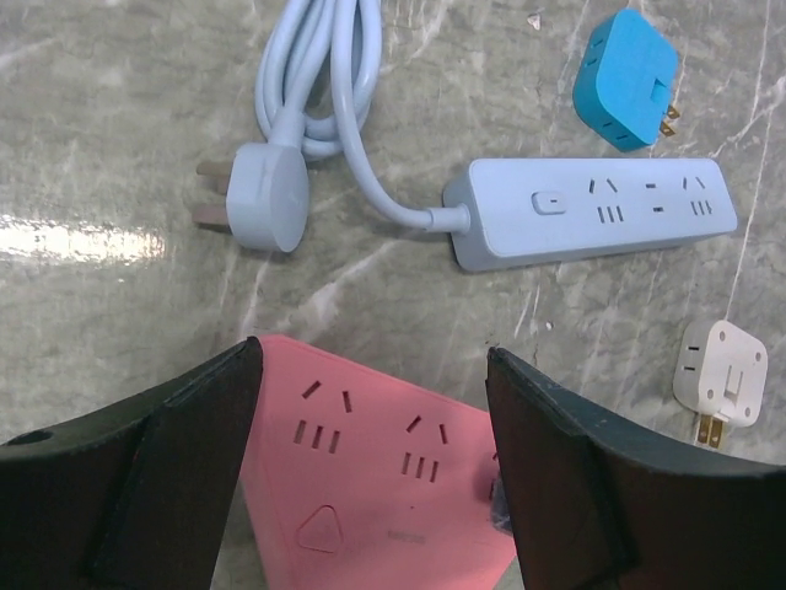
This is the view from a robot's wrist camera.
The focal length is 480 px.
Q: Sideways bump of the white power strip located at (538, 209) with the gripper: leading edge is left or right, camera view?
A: right
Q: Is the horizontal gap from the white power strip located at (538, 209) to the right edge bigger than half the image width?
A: no
